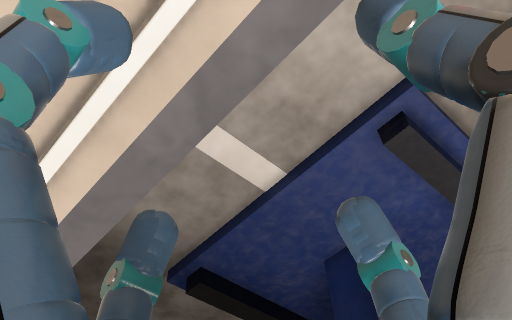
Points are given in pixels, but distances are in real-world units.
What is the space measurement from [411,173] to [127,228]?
1.125 metres

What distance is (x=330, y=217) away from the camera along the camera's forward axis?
1.723m

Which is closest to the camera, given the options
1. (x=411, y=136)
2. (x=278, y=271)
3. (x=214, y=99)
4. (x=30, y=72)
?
(x=30, y=72)

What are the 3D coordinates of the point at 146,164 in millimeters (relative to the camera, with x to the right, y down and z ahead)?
(-91, 4, 367)

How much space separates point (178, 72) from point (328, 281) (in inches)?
64.60

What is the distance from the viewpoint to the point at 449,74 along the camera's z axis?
7.1 centimetres

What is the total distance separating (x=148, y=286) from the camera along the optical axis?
0.436ft

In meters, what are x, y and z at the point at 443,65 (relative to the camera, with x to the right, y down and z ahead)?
(0.030, -0.015, 0.072)

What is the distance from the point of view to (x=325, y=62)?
1365mm

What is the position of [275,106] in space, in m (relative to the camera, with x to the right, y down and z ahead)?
(0.064, -0.176, 1.460)

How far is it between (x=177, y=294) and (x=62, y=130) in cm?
191.5

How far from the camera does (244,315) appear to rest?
1.995 m

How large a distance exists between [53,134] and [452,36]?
0.332 meters

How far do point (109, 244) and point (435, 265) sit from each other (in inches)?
55.41

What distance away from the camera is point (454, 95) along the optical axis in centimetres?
7.3

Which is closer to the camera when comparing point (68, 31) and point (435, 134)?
point (68, 31)

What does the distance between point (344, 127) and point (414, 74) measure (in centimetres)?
147.0

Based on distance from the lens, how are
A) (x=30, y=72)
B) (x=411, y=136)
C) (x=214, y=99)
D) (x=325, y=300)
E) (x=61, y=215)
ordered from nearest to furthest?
(x=30, y=72), (x=214, y=99), (x=61, y=215), (x=411, y=136), (x=325, y=300)

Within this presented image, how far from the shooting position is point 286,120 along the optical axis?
1497 mm

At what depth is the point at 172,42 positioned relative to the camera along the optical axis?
0.300 m

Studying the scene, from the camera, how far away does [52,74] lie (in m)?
0.075

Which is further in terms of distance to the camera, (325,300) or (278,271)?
(325,300)

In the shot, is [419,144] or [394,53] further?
[419,144]
